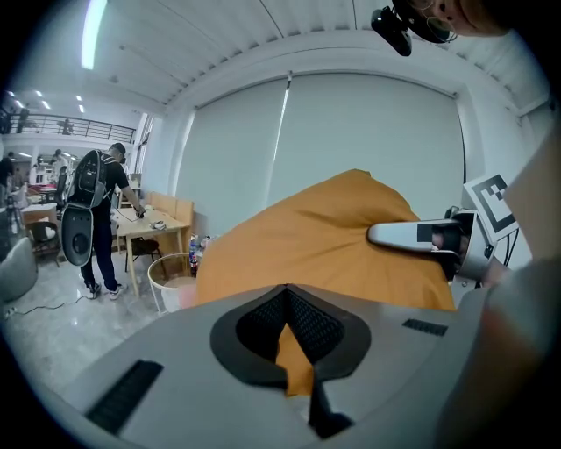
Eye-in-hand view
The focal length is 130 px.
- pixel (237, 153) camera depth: 1.33 meters
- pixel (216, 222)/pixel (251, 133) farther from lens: pixel (216, 222)
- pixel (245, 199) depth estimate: 1.34 meters
